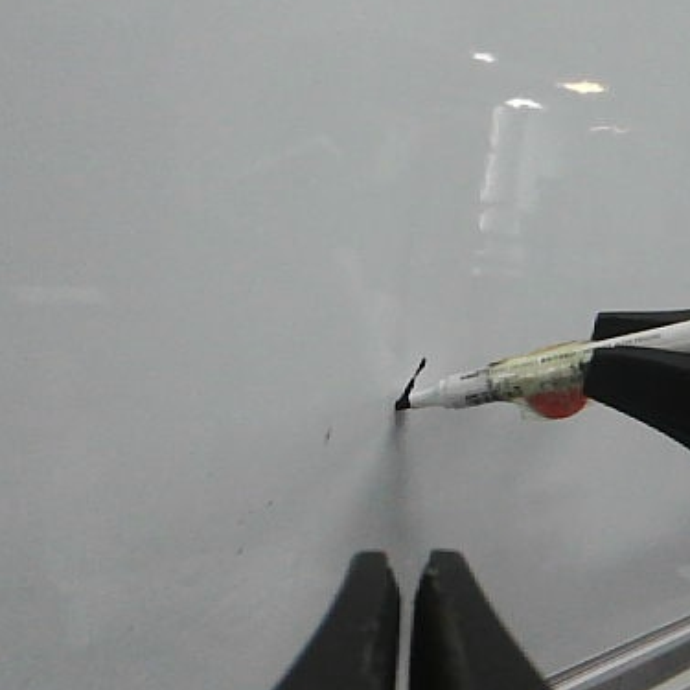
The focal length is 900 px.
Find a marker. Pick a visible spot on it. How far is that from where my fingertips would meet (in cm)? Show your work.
Where the fingertips would meet: pixel (408, 616), depth ≈ 11.6 cm
Marker: pixel (530, 378), depth ≈ 36.1 cm
Forward = object depth - fingertip depth = 36.1 - 11.6 = 24.5 cm
Right of the fingertips ≈ 4.8 cm
Down from the fingertips ≈ -2.5 cm
Total distance = √(forward² + right² + down²) = √(24.5² + 4.8² + (-2.5)²) = 25.1 cm
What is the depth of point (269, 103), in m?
0.310
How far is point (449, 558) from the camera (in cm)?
10.8
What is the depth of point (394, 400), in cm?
38.1
